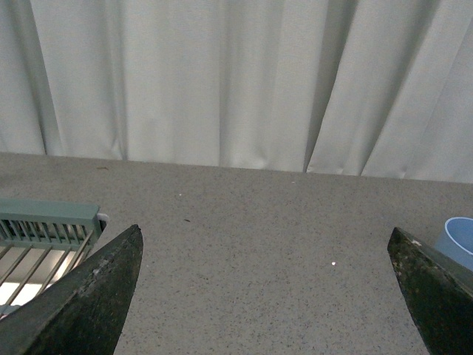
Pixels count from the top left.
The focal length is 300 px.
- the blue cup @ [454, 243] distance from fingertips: 37 centimetres.
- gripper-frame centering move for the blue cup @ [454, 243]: Right by 26 centimetres; down by 18 centimetres.
